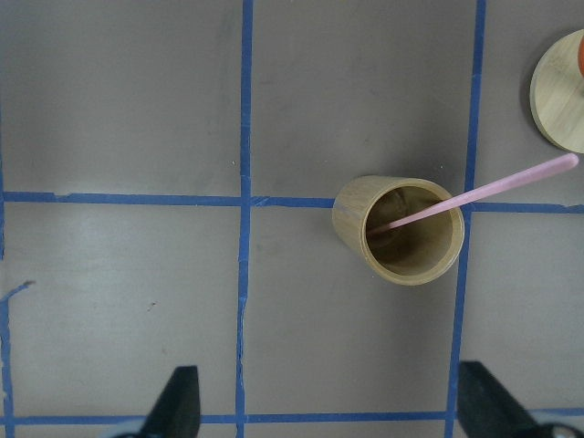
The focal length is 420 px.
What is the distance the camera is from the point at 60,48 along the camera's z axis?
0.41 meters

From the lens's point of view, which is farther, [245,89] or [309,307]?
[309,307]

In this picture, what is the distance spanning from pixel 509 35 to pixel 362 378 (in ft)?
1.30

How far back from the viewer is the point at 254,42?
0.42m

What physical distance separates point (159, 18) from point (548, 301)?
509 mm

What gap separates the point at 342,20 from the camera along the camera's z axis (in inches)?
16.61

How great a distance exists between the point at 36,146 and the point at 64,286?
144 millimetres

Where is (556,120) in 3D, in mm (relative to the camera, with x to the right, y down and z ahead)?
(271, -101, 436)

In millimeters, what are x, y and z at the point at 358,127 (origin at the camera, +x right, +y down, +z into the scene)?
(66, -94, 436)

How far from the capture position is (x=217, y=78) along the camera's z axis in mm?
420

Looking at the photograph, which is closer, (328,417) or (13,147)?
(13,147)

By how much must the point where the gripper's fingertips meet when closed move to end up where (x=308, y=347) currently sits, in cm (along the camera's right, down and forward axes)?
(0.5, 8.2, 30.1)

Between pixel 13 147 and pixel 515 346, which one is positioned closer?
pixel 13 147

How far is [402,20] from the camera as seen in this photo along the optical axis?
426 mm

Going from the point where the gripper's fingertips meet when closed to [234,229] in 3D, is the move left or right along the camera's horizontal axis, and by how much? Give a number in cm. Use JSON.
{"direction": "left", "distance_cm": 7.3}

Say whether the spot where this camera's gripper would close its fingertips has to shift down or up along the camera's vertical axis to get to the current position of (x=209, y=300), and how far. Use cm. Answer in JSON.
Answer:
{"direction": "down", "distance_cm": 2.8}

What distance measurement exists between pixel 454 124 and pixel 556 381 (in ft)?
1.05

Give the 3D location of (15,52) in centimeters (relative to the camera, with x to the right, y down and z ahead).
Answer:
(-26.7, -16.0, 40.4)

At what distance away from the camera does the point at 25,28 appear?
0.40 m

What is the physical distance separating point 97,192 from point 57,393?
0.22 metres

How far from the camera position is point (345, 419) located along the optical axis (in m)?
0.47

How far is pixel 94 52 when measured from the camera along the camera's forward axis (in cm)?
40.9

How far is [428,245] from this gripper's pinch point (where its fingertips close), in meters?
0.24

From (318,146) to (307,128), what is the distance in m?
0.02

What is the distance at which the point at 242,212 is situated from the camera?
438 mm
